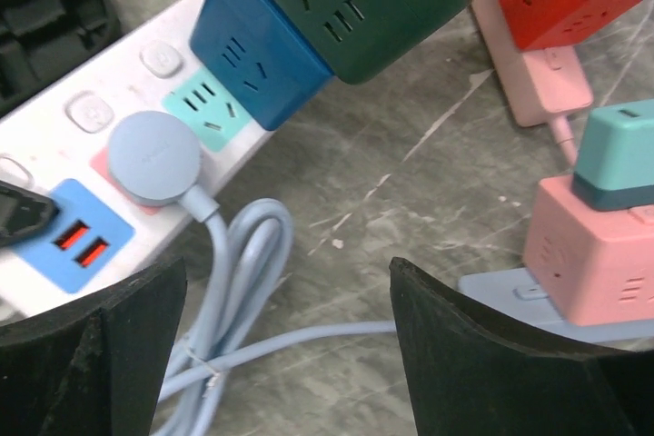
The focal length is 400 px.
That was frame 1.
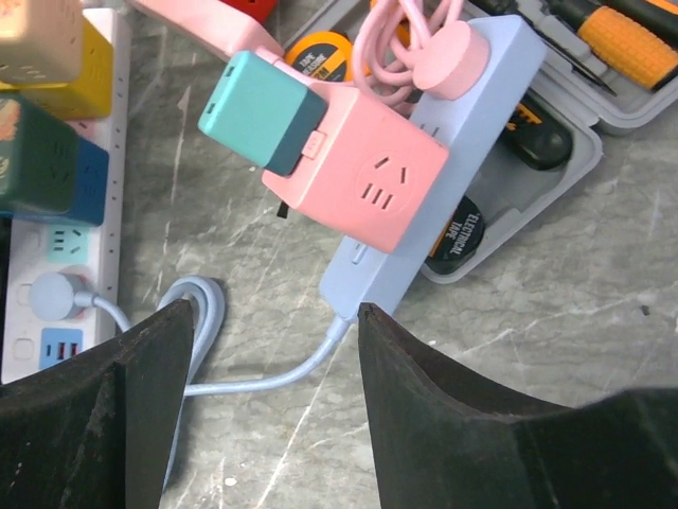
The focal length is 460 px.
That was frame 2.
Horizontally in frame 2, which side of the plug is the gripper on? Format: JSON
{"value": "right"}
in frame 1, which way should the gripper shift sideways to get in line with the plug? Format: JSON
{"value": "right"}
